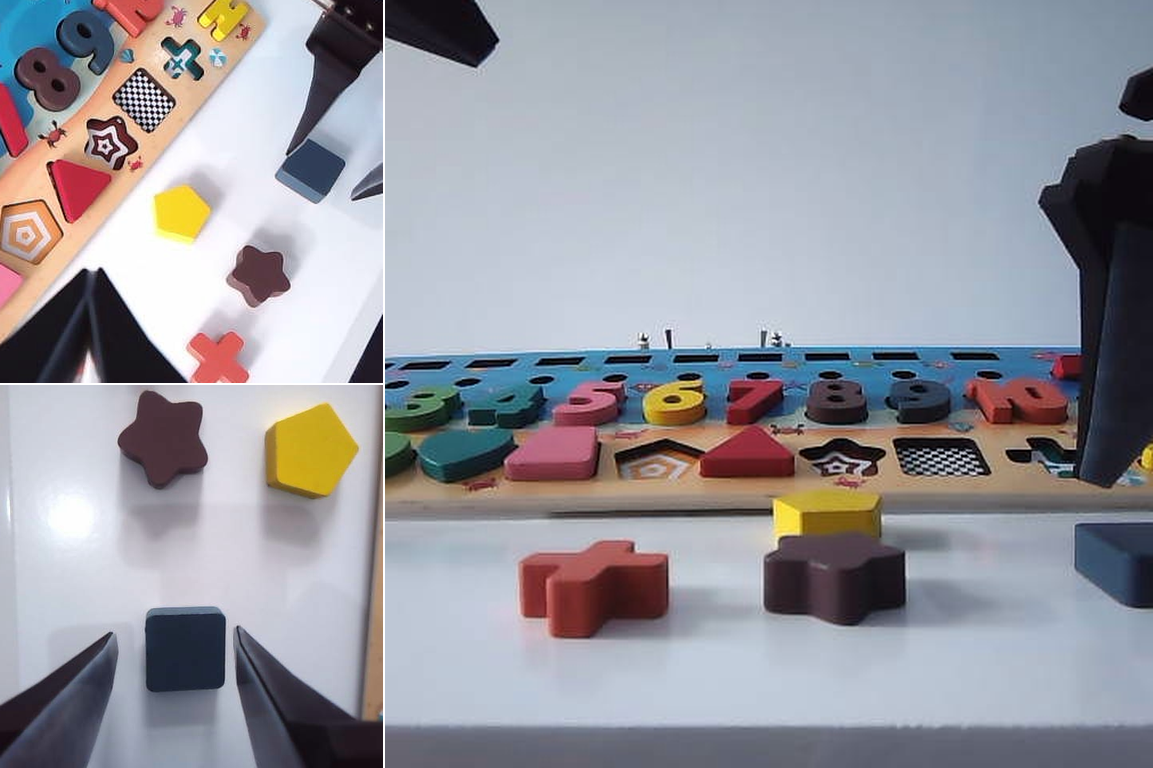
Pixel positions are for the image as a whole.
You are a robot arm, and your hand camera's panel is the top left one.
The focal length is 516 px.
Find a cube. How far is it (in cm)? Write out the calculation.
Pixel: (310, 168)
Edges: (289, 156), (333, 183)
Size in pixels = √((333 - 289)² + (183 - 156)²) = 52 px
Real size ≈ 3.2 cm
Depth = focal length · real size / size in pixels = 516 · 3.2 / 52 = 31.8 cm
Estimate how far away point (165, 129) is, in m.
0.338
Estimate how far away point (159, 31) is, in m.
0.353
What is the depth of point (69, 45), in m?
0.317
